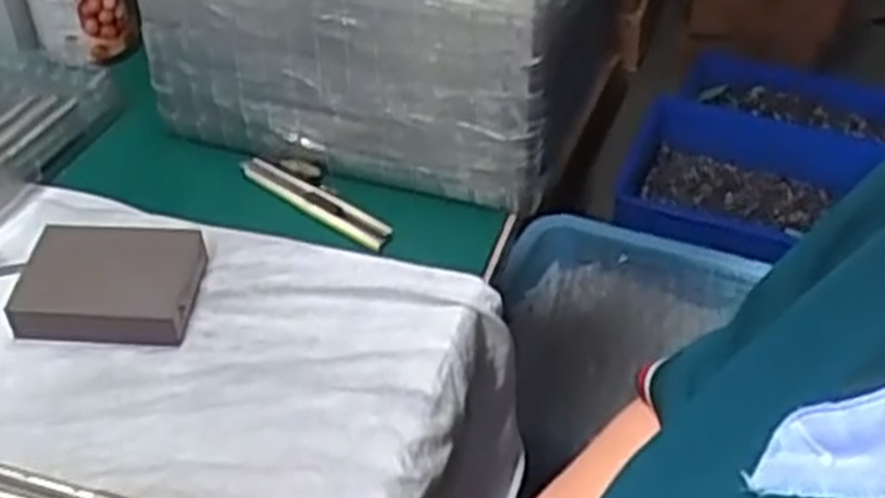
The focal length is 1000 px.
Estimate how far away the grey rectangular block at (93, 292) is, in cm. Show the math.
Edge pixels: (17, 279), (200, 288)
Real size ≈ 10.8 cm
Apparent size = √((200 − 17)² + (288 − 279)²) = 183 px
Distance = focal length × real size ÷ apparent size = 1000 × 10.8 ÷ 183 = 59.0 cm
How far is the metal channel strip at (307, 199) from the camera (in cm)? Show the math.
Edge pixels: (242, 162), (386, 243)
Real size ≈ 10.7 cm
Apparent size = √((386 − 242)² + (243 − 162)²) = 165 px
Distance = focal length × real size ÷ apparent size = 1000 × 10.7 ÷ 165 = 64.8 cm
